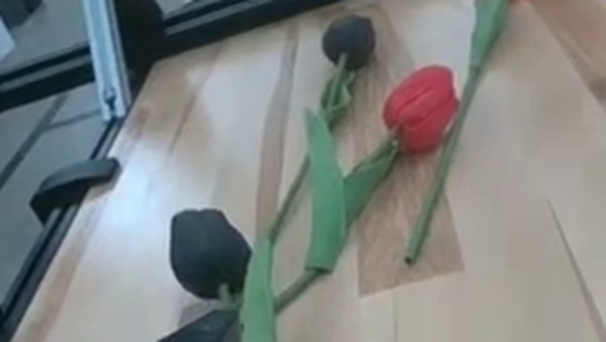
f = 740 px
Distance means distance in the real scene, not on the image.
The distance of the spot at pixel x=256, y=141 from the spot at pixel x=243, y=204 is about 72 mm.
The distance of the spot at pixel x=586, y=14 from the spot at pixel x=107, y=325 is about 345 mm.
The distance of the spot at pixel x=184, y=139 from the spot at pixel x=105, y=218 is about 87 mm.
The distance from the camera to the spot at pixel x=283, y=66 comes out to 574 mm.
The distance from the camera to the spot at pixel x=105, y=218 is 462 mm.
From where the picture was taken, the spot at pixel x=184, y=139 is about 521 mm away.
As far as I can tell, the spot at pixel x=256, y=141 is 476 mm from the camera.
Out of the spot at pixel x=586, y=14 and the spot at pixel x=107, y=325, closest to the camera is the spot at pixel x=107, y=325.
